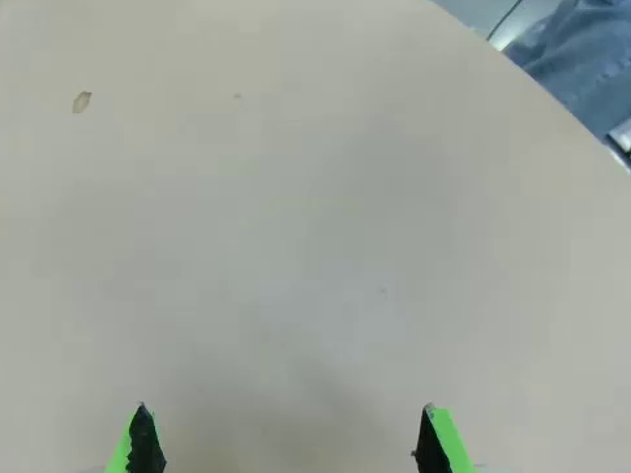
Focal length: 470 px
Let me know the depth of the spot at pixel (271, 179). 0.271 metres
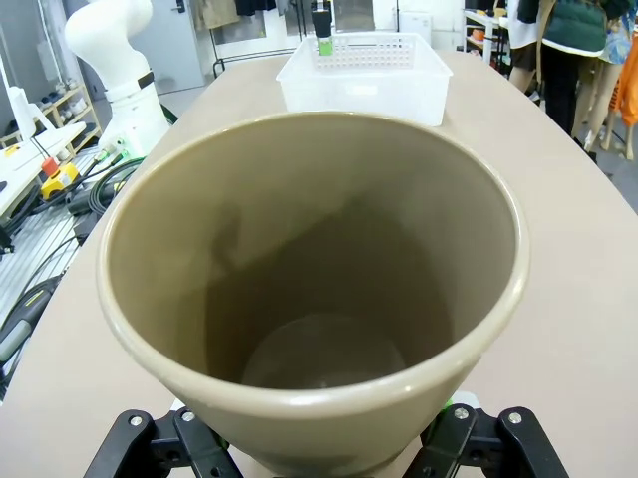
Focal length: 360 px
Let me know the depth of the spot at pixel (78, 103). 2.537 metres
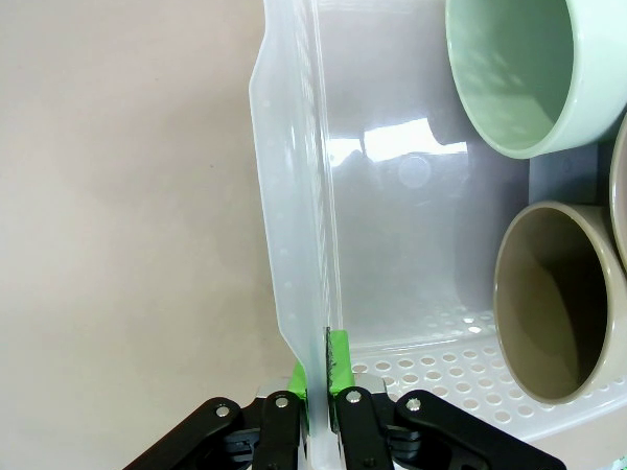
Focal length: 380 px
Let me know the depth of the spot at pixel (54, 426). 0.239 metres
